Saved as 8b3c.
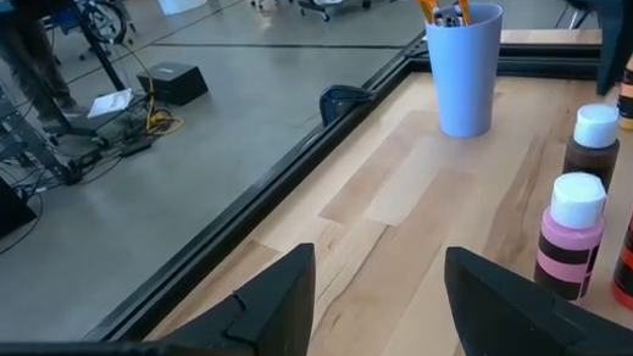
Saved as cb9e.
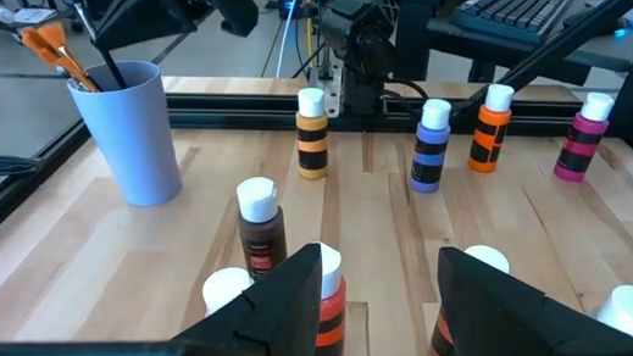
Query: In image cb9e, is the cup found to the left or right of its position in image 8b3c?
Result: left
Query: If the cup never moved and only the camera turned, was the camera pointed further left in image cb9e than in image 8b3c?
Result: no
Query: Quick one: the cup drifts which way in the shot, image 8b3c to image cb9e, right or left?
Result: left
